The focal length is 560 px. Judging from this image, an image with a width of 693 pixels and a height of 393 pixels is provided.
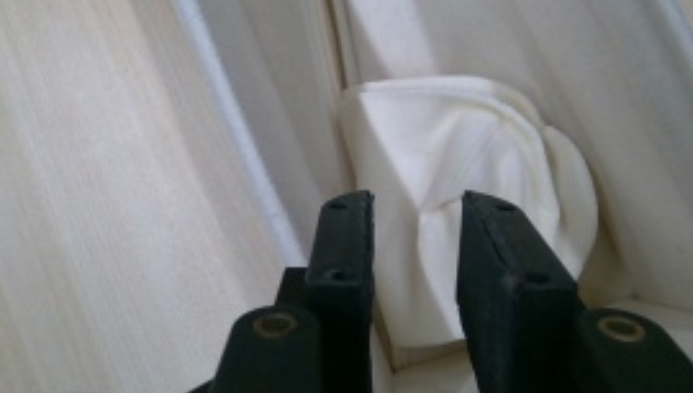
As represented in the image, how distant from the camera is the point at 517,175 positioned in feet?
0.558

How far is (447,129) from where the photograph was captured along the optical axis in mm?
176

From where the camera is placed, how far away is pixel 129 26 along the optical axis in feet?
0.788

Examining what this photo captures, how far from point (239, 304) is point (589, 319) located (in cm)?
17.6

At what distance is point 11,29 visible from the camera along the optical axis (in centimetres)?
24.5

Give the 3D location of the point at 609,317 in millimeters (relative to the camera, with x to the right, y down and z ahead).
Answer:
(33, 15, 69)

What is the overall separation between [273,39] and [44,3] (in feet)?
0.350

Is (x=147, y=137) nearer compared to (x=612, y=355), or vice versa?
(x=612, y=355)

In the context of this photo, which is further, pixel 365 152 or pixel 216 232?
pixel 216 232

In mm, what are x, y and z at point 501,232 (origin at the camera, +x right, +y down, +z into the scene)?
(24, 5, 85)

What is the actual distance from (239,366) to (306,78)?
17.1cm

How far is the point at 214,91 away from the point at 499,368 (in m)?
0.086

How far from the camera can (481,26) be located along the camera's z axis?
0.715 feet

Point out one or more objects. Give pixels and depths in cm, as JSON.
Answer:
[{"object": "rolled cloth", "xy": [499, 145], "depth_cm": 17.0}]

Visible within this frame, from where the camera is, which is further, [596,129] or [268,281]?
[268,281]

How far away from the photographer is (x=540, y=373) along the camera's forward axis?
0.073 meters

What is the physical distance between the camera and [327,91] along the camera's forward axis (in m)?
0.220

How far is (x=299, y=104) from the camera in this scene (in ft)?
0.721
